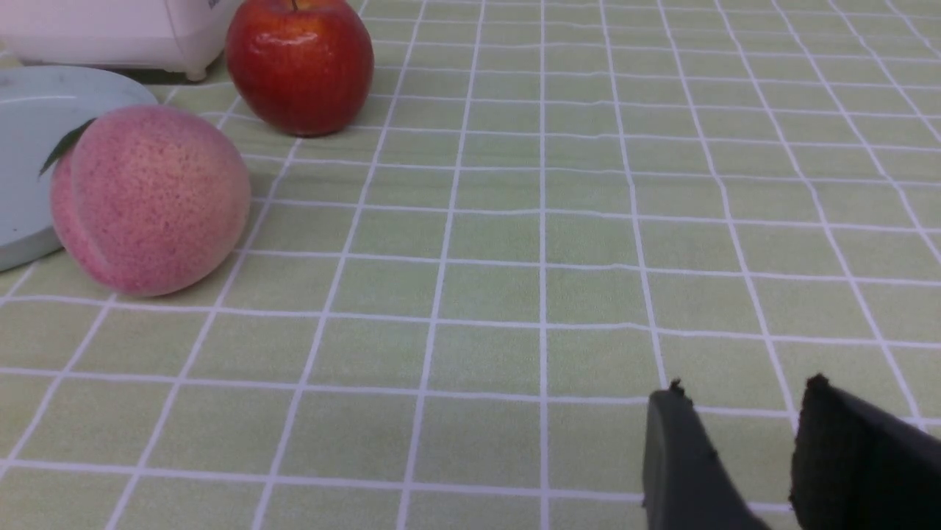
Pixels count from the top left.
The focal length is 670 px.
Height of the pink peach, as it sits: 3.0 inches
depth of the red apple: 13.8 inches
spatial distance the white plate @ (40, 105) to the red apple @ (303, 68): 7.4 inches
